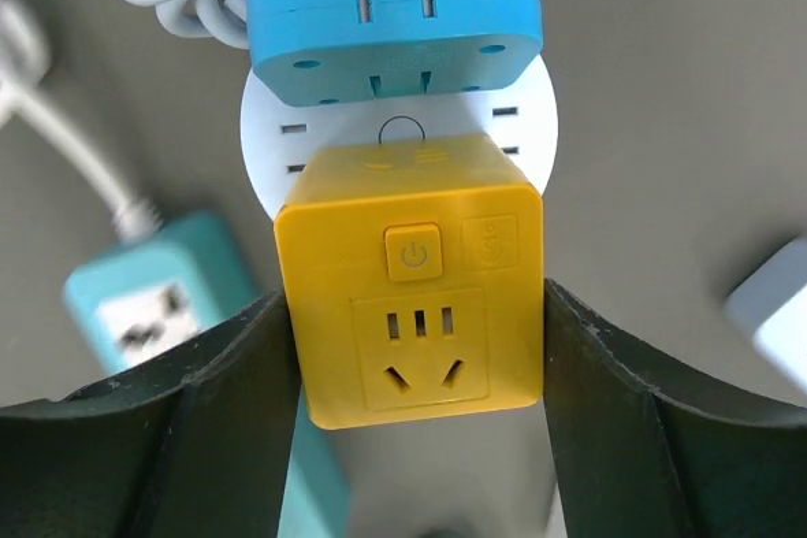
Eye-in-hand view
<question>If I drag the round white socket straight away from the blue plug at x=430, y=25, which way does it move in the image, left or right?
A) left
B) right</question>
<answer>A</answer>
<question>A point one quarter of the way from the round white socket toward the blue plug lies on which side of the round white socket, right or left?
A) right
B) left</question>
<answer>A</answer>
<question>Pushing a blind up over this picture from the bottom, which disappears first: the blue plug or the round white socket?
A) the blue plug
B) the round white socket</question>
<answer>B</answer>
